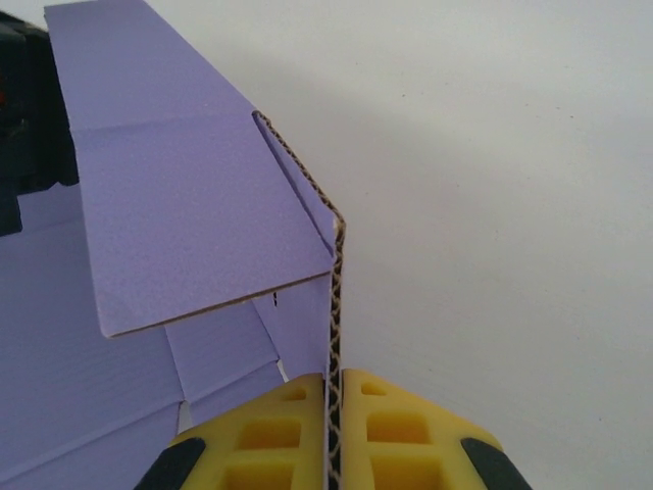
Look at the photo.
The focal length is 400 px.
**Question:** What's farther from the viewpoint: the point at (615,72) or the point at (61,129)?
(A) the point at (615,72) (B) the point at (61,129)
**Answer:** A

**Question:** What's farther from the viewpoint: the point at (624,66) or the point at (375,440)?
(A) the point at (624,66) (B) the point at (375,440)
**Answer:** A

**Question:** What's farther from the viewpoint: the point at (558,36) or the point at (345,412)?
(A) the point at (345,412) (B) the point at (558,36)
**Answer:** B

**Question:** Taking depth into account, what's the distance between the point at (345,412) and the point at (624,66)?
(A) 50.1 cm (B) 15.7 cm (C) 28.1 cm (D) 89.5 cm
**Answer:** C

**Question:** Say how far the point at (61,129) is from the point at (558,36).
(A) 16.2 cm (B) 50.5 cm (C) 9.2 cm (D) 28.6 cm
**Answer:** D

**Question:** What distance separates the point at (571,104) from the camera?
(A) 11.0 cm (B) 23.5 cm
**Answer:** B

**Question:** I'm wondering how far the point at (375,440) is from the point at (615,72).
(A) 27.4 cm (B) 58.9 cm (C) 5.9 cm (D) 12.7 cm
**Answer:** A

